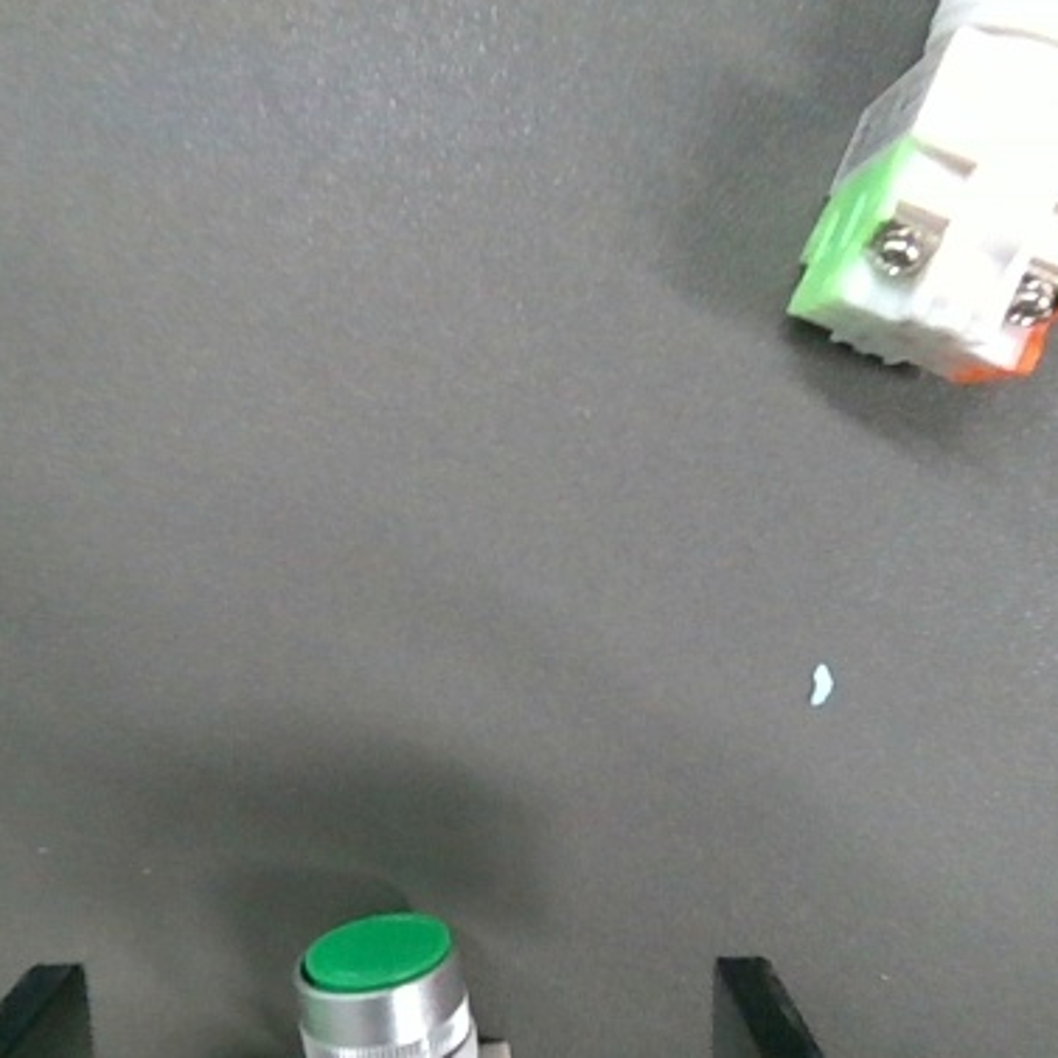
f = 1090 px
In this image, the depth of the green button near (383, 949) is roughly 17 cm.
